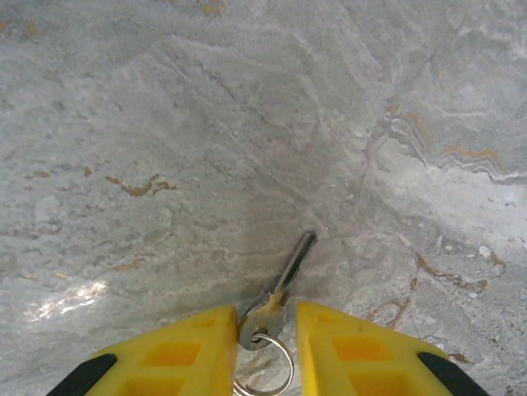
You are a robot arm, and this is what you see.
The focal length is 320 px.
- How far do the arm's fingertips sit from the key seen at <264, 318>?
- Estimated at 0.2 centimeters.
